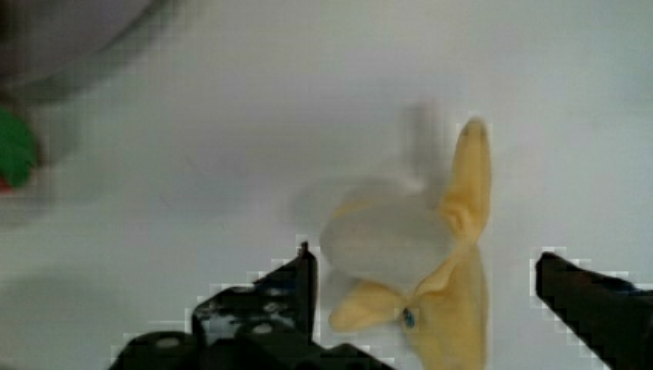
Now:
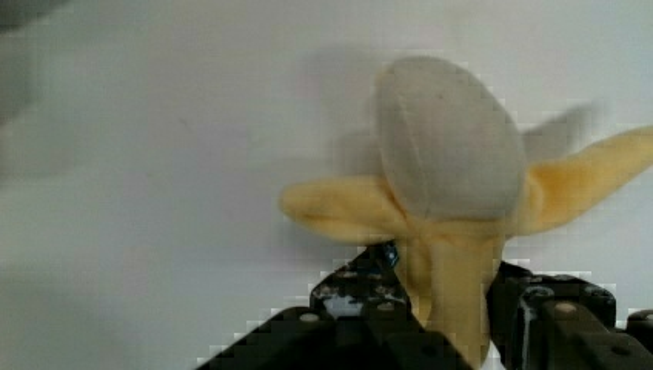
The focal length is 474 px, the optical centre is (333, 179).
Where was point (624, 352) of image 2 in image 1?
on the gripper
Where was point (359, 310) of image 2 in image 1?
on the gripper
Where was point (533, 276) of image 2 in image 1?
on the gripper
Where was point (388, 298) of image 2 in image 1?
on the gripper
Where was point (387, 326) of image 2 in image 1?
on the gripper
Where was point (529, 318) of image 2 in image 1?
on the gripper
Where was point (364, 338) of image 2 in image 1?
on the gripper
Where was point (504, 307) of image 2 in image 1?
on the gripper
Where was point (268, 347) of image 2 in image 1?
on the gripper
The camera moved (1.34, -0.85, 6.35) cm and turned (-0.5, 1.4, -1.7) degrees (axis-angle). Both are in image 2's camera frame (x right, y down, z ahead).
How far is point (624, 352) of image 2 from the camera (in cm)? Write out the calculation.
In image 1: it moves with the camera, so can't triangulate
Estimated depth ≈ 8.7 cm
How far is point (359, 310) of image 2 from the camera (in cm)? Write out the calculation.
In image 1: it moves with the camera, so can't triangulate
Estimated depth ≈ 11.6 cm
